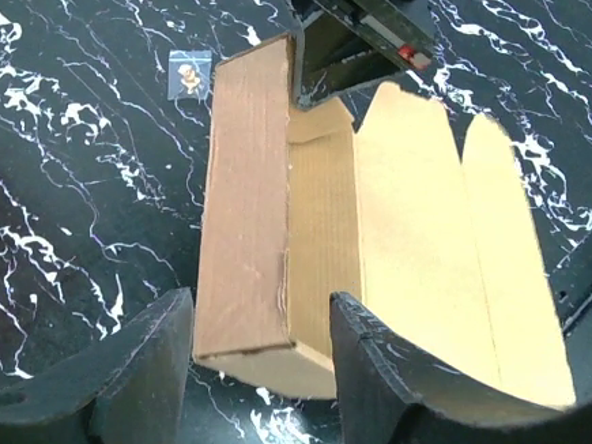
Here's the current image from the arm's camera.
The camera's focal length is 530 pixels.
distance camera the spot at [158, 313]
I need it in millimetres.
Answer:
Along the camera's viewing axis, the spot at [158, 313] is 115 mm out.
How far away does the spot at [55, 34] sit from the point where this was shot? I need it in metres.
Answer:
From the viewpoint of this photo, the spot at [55, 34] is 0.498 m away.
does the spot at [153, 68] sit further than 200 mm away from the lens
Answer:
yes
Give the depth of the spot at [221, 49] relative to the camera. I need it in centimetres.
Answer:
Relative to the camera, the spot at [221, 49] sits at a depth of 52.4 cm.
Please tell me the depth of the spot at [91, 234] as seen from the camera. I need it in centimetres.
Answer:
The spot at [91, 234] appears at a camera distance of 42.7 cm.
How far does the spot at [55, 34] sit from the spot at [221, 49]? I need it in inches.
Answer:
The spot at [221, 49] and the spot at [55, 34] sit about 6.3 in from each other.
